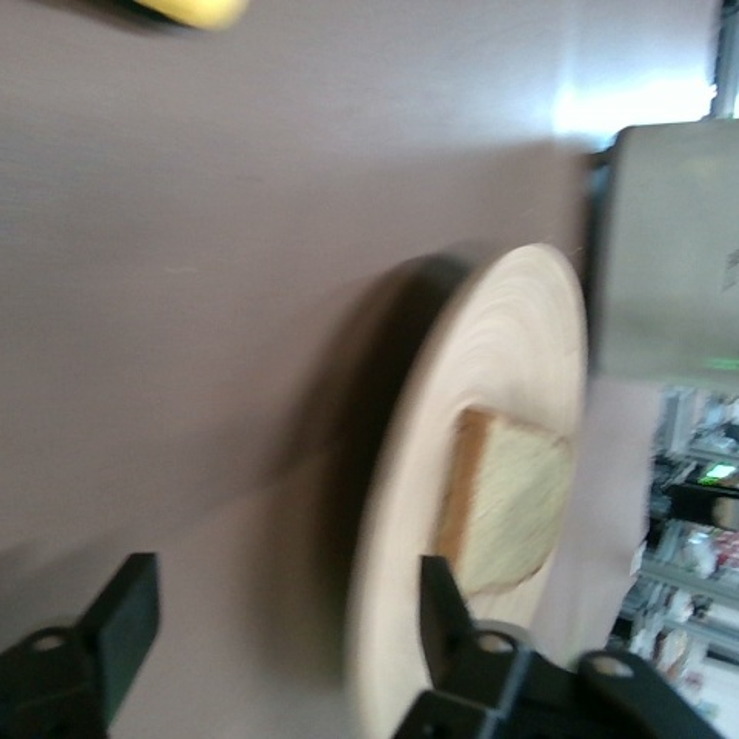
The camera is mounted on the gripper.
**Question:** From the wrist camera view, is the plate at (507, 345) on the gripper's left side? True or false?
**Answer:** False

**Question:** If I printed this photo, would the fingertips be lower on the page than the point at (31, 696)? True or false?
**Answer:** False.

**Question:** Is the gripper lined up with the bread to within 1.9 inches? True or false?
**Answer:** False

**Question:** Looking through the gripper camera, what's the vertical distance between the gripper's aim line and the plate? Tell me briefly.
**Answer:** It's 2.5 inches up.

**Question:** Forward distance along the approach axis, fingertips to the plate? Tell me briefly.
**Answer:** Estimated 7.8 inches.

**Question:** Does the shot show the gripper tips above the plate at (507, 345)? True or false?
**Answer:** False.

